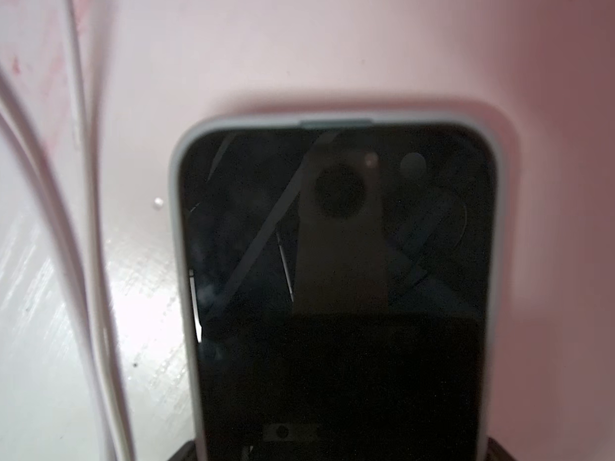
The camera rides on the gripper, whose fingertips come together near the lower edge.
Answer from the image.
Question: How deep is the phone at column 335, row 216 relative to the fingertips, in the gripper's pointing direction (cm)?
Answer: That'd be 1.3 cm.

